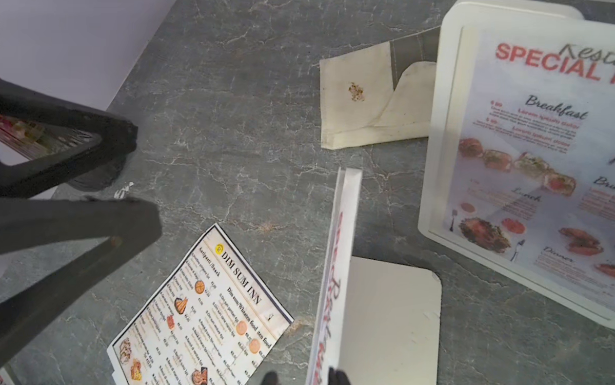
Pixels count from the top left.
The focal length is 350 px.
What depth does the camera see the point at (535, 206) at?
0.24 m.

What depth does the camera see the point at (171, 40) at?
0.61 m.

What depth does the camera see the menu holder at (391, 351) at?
0.31 m.

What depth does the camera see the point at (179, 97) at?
0.55 m.

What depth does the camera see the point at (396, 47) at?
0.43 m.

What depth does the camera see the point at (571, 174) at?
0.20 m.

